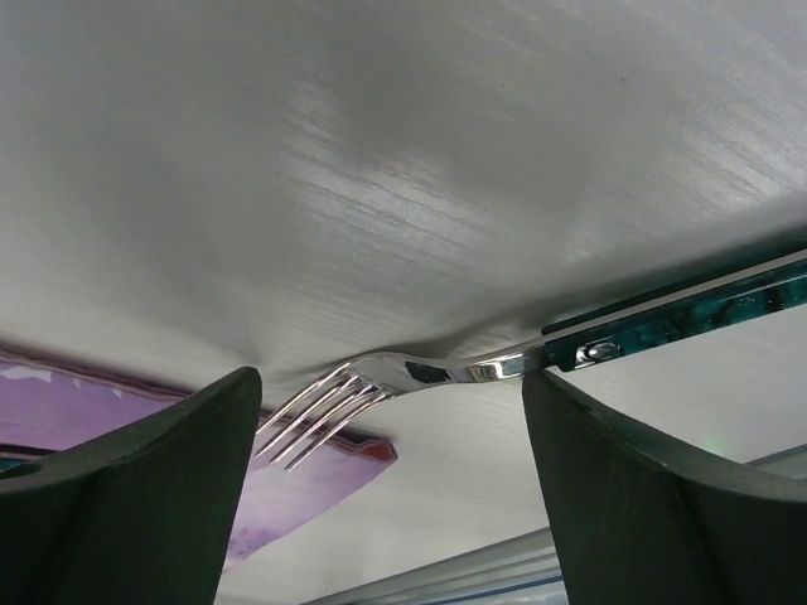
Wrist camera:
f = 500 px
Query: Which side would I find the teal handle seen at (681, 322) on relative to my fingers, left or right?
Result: Right
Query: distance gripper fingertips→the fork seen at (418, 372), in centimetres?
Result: 1.1 centimetres
